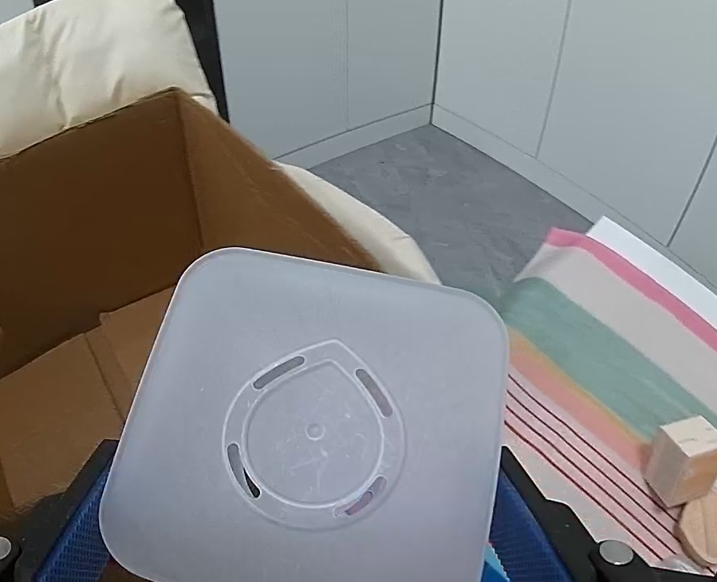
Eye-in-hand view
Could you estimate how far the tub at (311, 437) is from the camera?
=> 9.7 centimeters, roughly.
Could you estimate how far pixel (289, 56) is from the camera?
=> 114.1 centimeters, roughly.
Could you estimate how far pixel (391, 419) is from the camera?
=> 9.9 centimeters, roughly.
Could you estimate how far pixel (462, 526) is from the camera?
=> 9.1 centimeters, roughly.
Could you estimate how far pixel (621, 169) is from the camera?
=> 116.1 centimeters, roughly.
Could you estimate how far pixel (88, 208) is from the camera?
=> 37.2 centimeters, roughly.
